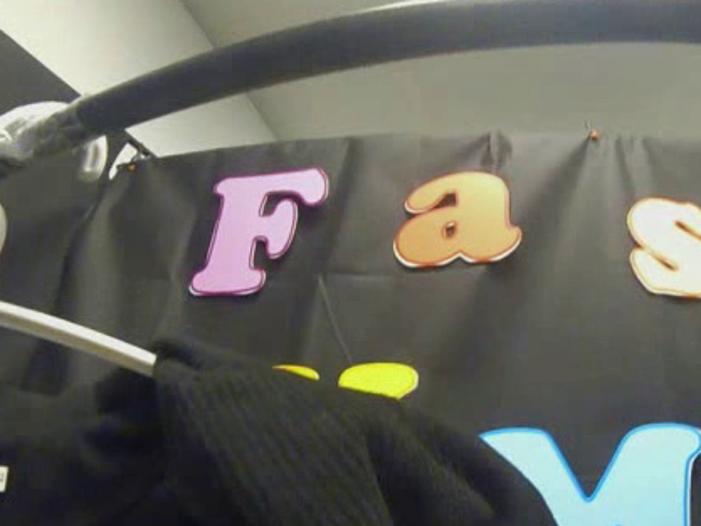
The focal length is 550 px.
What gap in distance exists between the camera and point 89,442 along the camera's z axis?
0.167 m

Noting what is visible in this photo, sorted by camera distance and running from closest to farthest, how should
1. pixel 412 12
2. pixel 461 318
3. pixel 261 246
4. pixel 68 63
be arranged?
1. pixel 412 12
2. pixel 461 318
3. pixel 261 246
4. pixel 68 63

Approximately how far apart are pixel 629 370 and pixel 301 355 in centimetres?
52.4

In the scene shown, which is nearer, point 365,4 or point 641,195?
point 641,195

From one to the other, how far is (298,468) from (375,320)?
788 millimetres

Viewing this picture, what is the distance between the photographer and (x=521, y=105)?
2419 millimetres

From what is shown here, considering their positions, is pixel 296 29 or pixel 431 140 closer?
pixel 296 29

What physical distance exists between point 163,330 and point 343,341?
37.0 cm

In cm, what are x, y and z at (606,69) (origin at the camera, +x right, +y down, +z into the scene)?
(109.2, -104.8, 210.4)

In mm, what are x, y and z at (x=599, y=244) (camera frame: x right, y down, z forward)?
(433, -49, 878)

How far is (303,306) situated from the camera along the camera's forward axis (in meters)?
0.951

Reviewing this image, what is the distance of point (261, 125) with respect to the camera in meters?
2.790

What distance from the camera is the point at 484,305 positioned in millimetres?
856

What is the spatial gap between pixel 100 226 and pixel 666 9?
1258 mm

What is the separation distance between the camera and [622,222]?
897 millimetres

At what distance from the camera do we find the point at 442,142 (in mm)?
1169

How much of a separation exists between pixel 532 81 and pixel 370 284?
1857 mm

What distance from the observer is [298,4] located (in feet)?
7.209

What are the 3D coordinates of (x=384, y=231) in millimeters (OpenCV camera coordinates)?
(63, -70, 1027)

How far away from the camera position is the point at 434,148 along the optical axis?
3.809 ft

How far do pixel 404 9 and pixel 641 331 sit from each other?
77.6 cm

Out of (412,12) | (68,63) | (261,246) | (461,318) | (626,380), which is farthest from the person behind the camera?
(68,63)

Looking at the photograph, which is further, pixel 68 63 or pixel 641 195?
pixel 68 63
